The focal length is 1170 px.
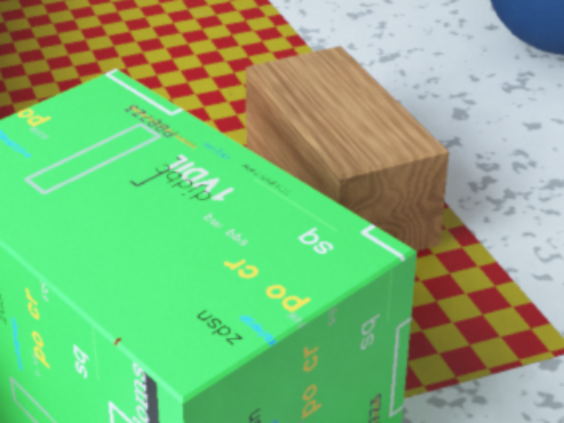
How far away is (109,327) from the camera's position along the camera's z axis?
251 millimetres

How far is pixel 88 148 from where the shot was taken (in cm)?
30.5

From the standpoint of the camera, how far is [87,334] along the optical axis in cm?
25.7

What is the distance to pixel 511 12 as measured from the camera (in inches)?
18.67

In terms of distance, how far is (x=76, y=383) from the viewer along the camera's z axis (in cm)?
27.4

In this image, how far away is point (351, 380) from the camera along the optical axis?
28.0 cm
